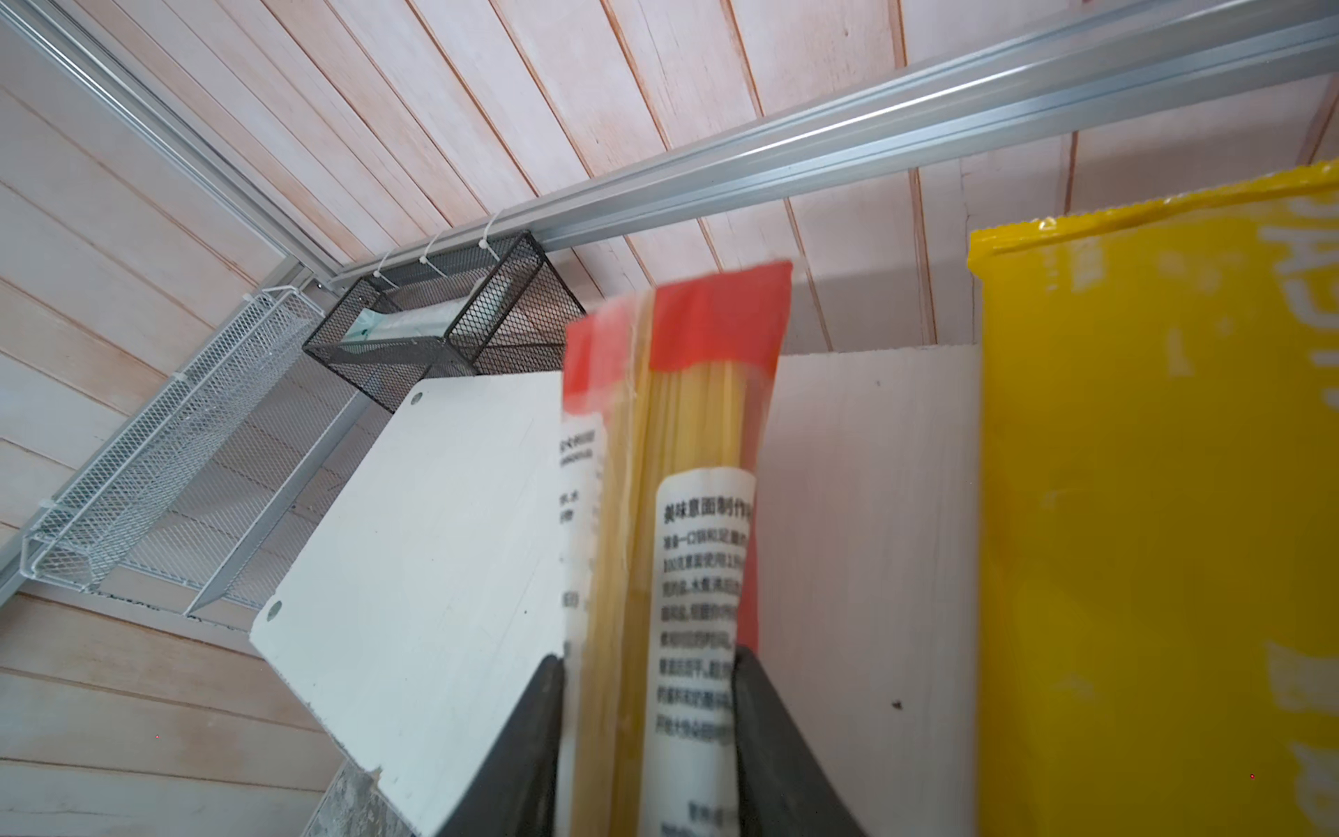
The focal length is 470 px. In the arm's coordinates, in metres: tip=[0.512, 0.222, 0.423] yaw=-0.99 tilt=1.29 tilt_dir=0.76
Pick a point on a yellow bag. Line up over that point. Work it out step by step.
Yellow bag: at (1160, 508)
Spot straight below the gripper: (631, 677)
Offset right in the image ≈ 0.103 m
Offset up in the image ≈ 0.022 m
Image right, in the arm's axes = (cos(yaw), sin(yaw)) = (cos(-0.99), sin(-0.99)) = (0.549, -0.836)
Image up, in the arm's axes = (-sin(yaw), cos(yaw)) = (0.836, 0.549)
Move = offset right × image right + offset up × image up = 0.103 × (0.549, -0.836) + 0.022 × (0.836, 0.549) = (0.075, -0.074) m
New position = tip + move = (0.512, 0.222) + (0.075, -0.074) = (0.587, 0.148) m
Length of the move = √(0.075² + (-0.074)²) = 0.105 m
Lined up already (within 0.02 m)? 0.105 ≥ 0.02, so no
